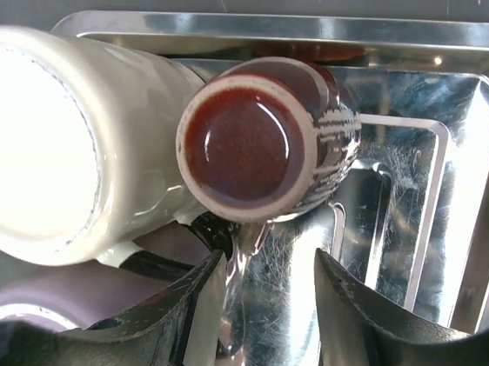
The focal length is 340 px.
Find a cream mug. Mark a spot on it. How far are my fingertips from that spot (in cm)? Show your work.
Where the fingertips would meet: at (269, 257), depth ≈ 14.9 cm
Cream mug: at (91, 109), depth ≈ 10.2 cm
Ahead = object depth - fingertip depth = 10.2 - 14.9 = -4.7 cm
Right of the fingertips ≈ -5.3 cm
Down from the fingertips ≈ -5.1 cm
Total distance = sqrt(ahead^2 + right^2 + down^2) = sqrt((-4.7)^2 + (-5.3)^2 + (-5.1)^2) = 8.7 cm
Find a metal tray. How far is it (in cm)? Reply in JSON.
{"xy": [447, 177], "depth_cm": 16.7}
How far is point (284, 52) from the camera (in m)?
0.16
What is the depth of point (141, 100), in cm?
11.7
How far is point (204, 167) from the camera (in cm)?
9.8
